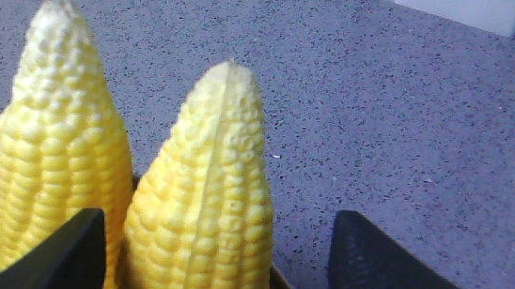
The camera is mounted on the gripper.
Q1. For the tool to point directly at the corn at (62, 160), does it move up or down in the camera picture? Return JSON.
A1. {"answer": "up"}

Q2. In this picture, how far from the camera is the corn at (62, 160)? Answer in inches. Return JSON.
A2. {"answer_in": 5.4}

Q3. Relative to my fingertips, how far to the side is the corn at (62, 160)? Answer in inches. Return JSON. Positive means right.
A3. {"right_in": -1.8}

